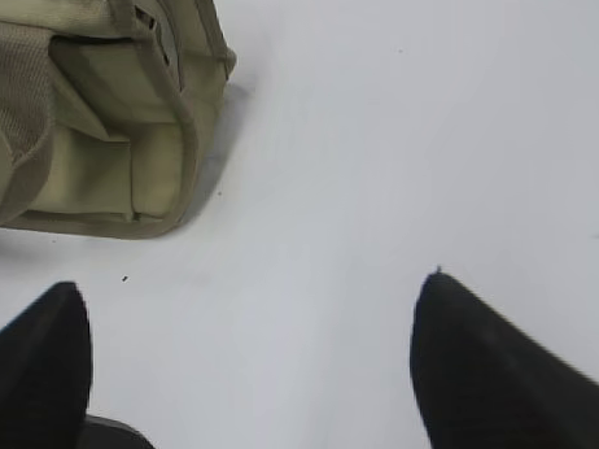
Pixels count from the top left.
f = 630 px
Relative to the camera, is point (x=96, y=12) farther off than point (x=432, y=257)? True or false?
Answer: false
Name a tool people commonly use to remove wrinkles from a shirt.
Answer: A clothes iron
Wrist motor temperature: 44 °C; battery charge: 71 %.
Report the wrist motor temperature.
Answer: 44 °C
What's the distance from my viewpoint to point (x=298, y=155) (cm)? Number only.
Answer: 42
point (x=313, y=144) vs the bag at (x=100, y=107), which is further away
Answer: point (x=313, y=144)
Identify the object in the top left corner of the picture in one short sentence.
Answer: It is an olive-tan fabric item that looks like an open bag.
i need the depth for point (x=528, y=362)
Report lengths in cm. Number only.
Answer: 9
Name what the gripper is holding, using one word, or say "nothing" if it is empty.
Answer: Nothing
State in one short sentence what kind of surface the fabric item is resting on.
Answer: The fabric item is on a plain white surface.
